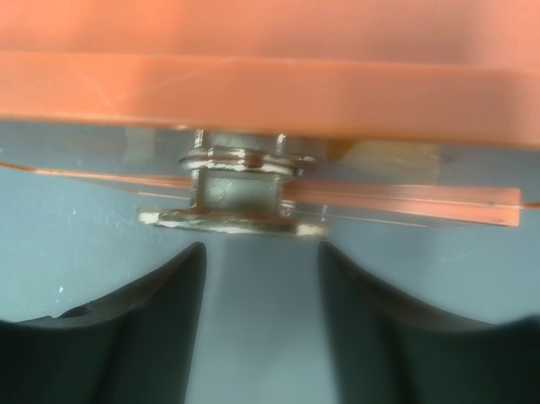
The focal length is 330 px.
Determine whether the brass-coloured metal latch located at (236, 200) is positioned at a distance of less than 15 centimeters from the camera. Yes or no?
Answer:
yes
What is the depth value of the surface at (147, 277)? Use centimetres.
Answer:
10.0 centimeters
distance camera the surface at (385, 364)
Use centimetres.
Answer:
6.8 centimeters
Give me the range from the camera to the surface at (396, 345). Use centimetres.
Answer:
6.2 centimeters
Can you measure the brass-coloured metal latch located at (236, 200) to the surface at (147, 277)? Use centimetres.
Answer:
5.1 centimeters
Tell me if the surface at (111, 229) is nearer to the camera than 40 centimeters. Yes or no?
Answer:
yes
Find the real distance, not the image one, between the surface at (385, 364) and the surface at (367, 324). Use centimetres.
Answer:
1.2 centimeters
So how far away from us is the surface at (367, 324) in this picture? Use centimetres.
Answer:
7.9 centimeters
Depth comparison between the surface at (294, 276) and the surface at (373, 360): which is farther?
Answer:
the surface at (294, 276)
